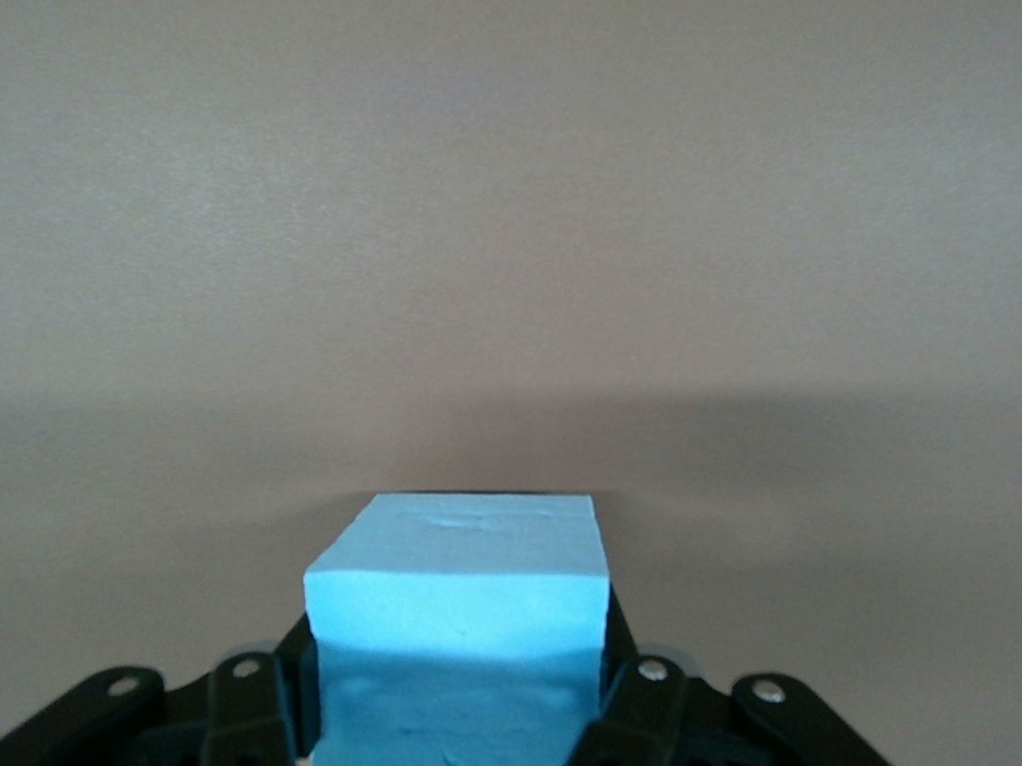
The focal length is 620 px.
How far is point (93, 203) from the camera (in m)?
0.17
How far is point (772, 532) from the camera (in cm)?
18.8
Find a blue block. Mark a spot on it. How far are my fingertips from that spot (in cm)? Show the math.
Where the fingertips would meet: pixel (474, 610), depth ≈ 16.4 cm
Blue block: pixel (455, 607), depth ≈ 12.5 cm
Ahead = object depth - fingertip depth = 12.5 - 16.4 = -3.9 cm
Right of the fingertips ≈ -0.1 cm
Down from the fingertips ≈ -1.5 cm
Straight-line distance = √(ahead² + right² + down²) = √((-3.9)² + (-0.1)² + (-1.5)²) = 4.2 cm
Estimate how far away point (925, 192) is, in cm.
17.7
